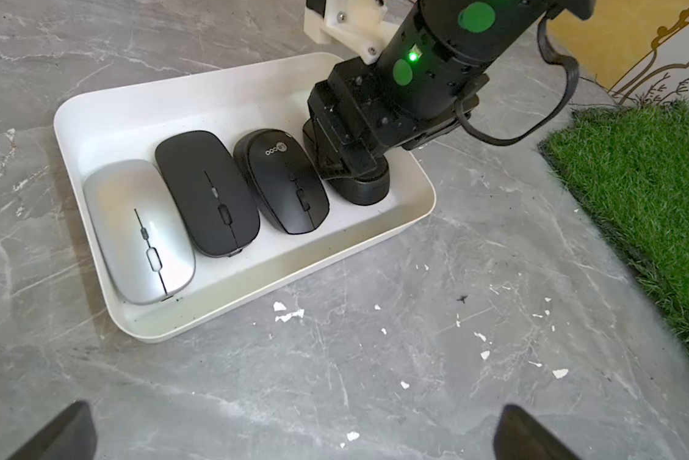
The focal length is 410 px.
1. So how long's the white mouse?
106 mm
